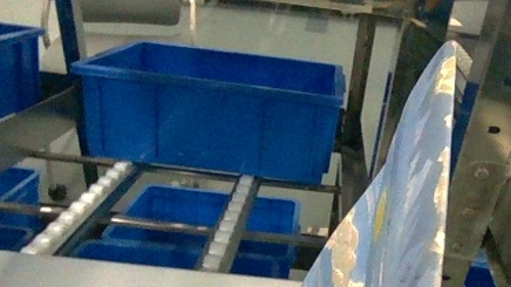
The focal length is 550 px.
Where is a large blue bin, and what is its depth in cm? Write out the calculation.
Location: (245, 114)
Edge pixels: (85, 94), (337, 126)
Apparent size = sqrt((337 - 85)^2 + (126 - 94)^2) = 254 px
Real size: about 44.5 cm
Distance from the camera = focal length * real size / apparent size = 550 * 44.5 / 254 = 96.4 cm
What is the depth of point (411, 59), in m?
0.459
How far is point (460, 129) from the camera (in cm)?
53.1
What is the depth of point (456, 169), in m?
0.542
